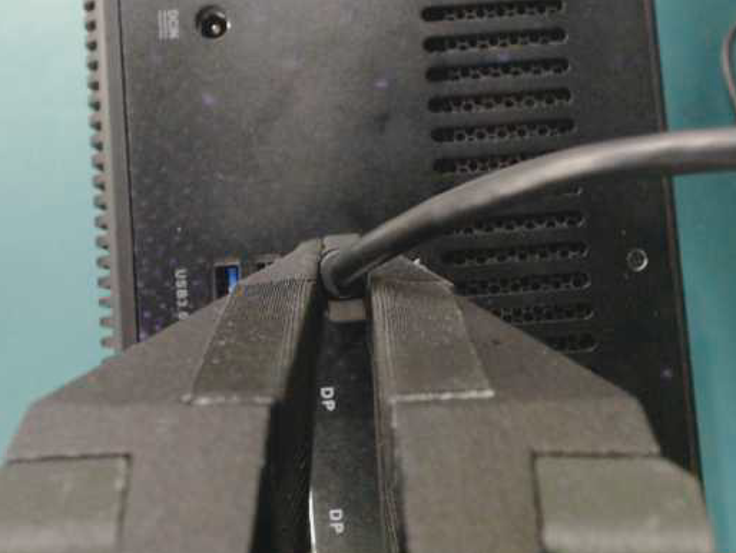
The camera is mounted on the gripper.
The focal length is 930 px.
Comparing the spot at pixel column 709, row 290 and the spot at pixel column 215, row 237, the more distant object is the spot at pixel column 709, row 290.
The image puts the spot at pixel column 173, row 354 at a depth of 10.5 centimeters.
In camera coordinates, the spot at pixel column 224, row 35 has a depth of 18.1 centimeters.
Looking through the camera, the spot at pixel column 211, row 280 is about 17.8 centimeters away.
